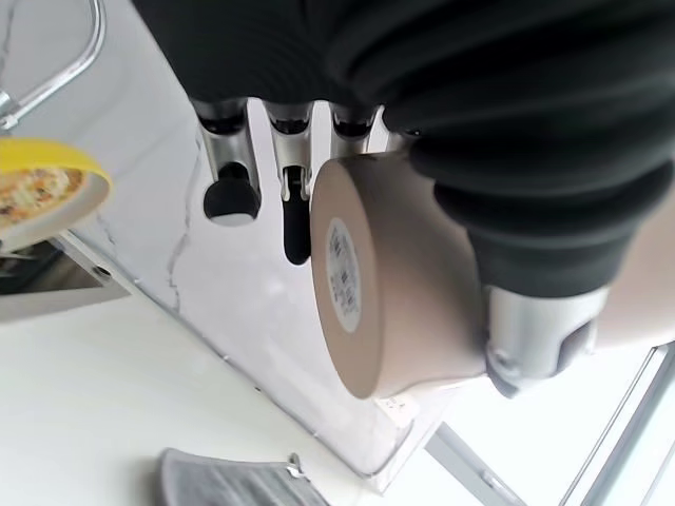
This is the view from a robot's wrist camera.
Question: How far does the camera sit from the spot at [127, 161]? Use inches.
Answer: 23.6in

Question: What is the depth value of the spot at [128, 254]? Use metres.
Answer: 0.603m

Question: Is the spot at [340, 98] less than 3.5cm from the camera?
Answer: no

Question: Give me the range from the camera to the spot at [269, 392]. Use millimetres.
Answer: 691mm

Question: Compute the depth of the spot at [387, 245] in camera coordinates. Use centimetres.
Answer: 9.0cm

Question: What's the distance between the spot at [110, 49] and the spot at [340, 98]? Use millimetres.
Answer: 741mm

